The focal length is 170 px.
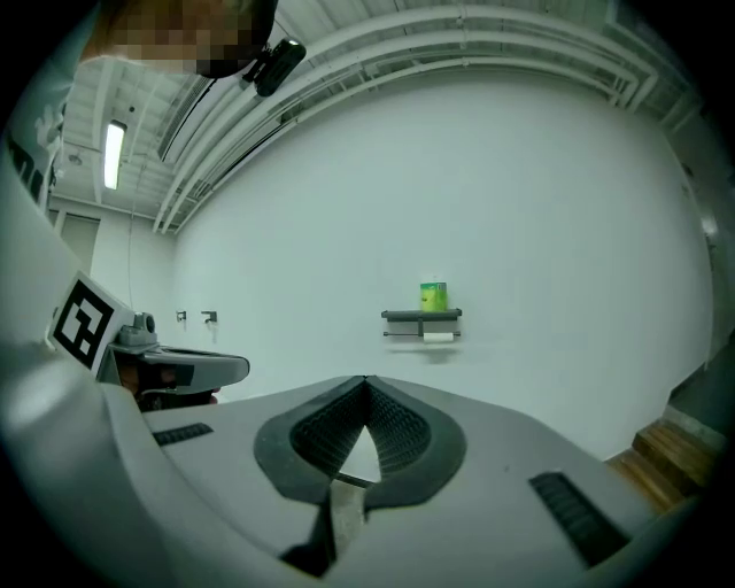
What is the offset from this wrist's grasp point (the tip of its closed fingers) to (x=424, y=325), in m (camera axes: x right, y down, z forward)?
(0.243, 0.095, 0.561)

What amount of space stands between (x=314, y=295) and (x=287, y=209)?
607 millimetres

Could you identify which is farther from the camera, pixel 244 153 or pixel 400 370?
pixel 244 153

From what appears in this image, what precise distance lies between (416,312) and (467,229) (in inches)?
15.88

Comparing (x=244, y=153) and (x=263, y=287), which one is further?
(x=244, y=153)

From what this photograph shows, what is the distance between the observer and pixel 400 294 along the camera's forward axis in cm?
71.4

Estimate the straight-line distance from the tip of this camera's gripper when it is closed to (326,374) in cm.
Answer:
83.3

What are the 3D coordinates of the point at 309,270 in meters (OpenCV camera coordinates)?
(-0.299, -0.098, 0.897)

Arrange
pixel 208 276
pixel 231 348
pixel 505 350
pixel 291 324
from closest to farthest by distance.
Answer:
1. pixel 505 350
2. pixel 291 324
3. pixel 231 348
4. pixel 208 276

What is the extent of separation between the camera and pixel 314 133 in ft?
3.269

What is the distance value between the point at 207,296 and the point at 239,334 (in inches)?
29.83

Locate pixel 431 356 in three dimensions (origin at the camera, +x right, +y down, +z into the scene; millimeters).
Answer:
(265, 274, 649)

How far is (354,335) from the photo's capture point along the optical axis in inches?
30.59

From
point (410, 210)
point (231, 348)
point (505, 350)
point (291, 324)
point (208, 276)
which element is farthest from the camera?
point (208, 276)

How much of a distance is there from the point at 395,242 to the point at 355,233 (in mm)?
205

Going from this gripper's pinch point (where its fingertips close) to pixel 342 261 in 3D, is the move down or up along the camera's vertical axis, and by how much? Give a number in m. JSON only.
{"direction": "up", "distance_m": 0.186}

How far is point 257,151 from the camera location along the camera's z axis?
1.243 m

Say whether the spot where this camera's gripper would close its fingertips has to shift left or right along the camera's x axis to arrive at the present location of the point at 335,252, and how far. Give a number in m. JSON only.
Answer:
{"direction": "left", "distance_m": 0.140}

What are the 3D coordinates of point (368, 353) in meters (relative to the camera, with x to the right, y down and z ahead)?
(0.011, 0.288, 0.747)

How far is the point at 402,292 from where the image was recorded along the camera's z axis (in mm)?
711

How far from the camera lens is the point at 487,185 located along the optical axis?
23.45 inches

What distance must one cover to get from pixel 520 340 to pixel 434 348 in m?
0.347

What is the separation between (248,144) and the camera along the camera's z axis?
45.80 inches

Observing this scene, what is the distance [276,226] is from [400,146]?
2.903 ft

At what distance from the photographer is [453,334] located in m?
0.625

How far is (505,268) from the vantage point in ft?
1.846

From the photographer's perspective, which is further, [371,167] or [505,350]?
[371,167]
